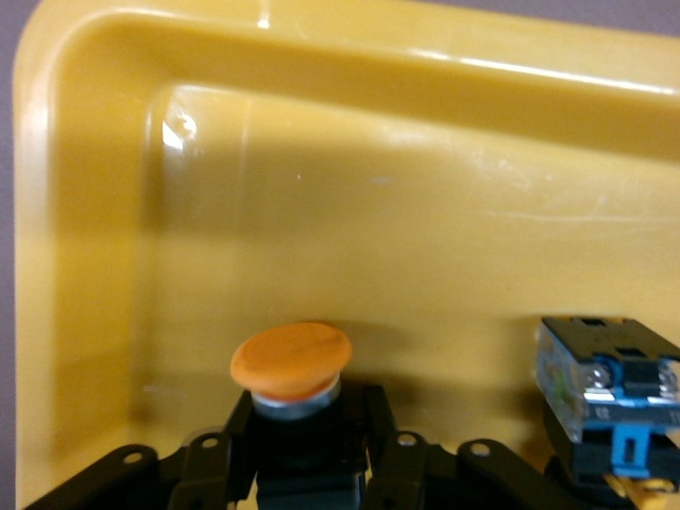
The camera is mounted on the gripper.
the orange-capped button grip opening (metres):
0.038
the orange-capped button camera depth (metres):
0.127
